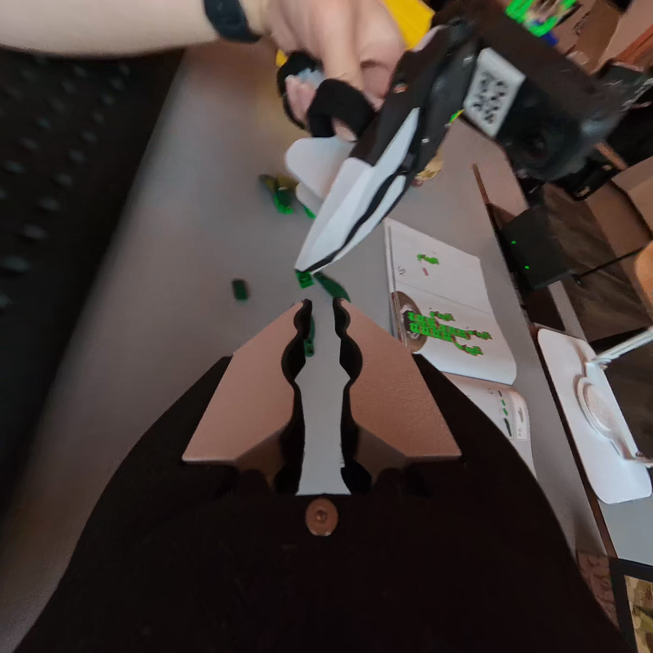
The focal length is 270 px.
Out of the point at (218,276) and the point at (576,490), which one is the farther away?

My answer is the point at (576,490).

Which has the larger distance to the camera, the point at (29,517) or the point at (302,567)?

The point at (29,517) is further away.

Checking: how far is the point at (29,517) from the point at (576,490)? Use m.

Looks like 0.47 m.

